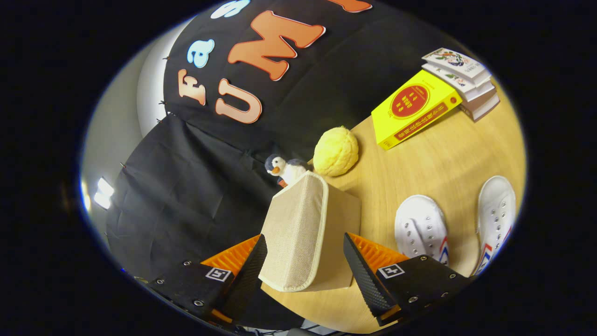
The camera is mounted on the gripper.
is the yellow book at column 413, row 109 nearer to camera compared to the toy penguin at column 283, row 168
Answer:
Yes
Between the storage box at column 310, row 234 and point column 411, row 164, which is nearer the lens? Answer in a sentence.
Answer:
Measured from the camera, the closer of point column 411, row 164 and the storage box at column 310, row 234 is the storage box at column 310, row 234.
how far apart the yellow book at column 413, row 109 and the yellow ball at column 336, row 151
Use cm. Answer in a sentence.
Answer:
The distance of the yellow book at column 413, row 109 from the yellow ball at column 336, row 151 is about 25.6 centimetres.
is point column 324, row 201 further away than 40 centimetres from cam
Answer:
No
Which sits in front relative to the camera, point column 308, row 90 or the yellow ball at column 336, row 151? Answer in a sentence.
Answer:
For point column 308, row 90 versus the yellow ball at column 336, row 151, closer to the camera is the yellow ball at column 336, row 151.
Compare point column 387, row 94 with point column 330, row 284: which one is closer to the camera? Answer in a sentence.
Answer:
Between point column 387, row 94 and point column 330, row 284, the one that comes first in depth is point column 330, row 284.
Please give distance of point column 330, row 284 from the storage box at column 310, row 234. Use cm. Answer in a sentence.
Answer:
Measured in 3D, the distance from point column 330, row 284 to the storage box at column 310, row 234 is 12.5 centimetres.
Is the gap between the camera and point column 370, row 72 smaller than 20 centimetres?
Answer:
No
